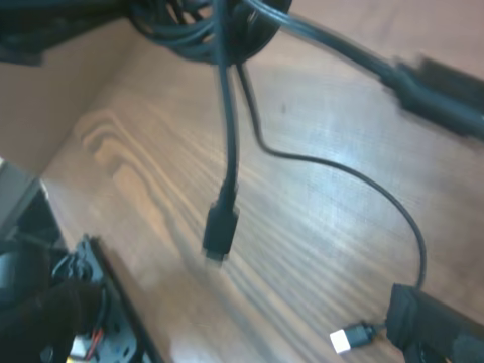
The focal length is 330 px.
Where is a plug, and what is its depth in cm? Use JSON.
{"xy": [353, 337], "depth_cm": 23.1}
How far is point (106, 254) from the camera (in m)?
0.483
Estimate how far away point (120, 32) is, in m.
0.791
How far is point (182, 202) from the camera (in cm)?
42.6
